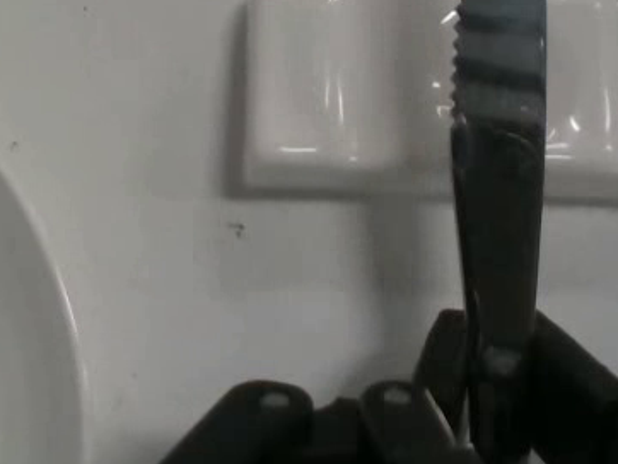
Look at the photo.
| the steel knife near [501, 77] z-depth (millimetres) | 171 |
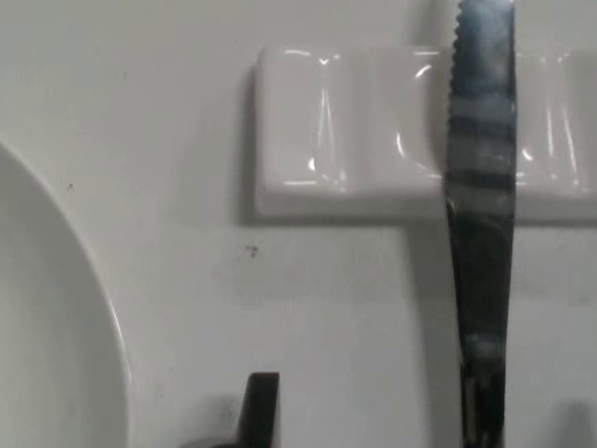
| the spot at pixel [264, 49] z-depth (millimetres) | 219 |
